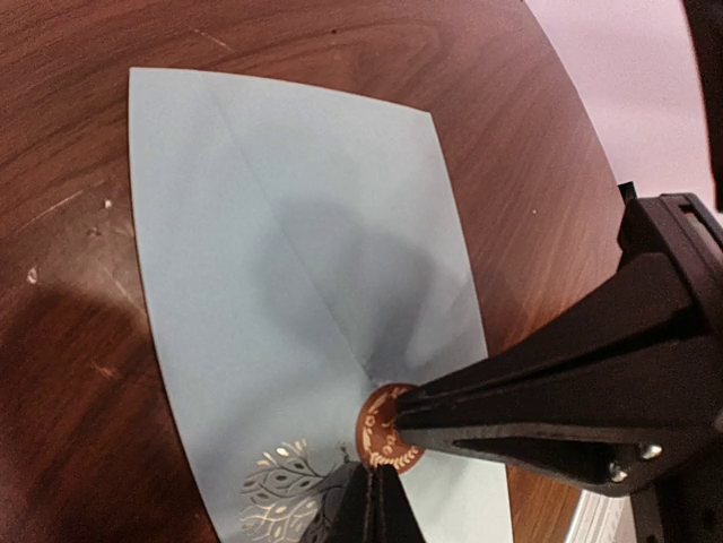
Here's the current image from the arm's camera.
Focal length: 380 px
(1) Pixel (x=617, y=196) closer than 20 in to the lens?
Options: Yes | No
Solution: Yes
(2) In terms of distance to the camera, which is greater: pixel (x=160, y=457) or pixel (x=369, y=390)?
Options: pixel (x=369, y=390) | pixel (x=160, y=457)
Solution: pixel (x=369, y=390)
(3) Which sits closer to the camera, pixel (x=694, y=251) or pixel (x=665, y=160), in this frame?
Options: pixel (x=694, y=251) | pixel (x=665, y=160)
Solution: pixel (x=694, y=251)
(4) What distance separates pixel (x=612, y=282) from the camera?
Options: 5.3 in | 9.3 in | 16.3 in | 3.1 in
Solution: 3.1 in
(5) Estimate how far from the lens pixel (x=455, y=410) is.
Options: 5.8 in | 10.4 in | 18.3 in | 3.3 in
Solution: 3.3 in
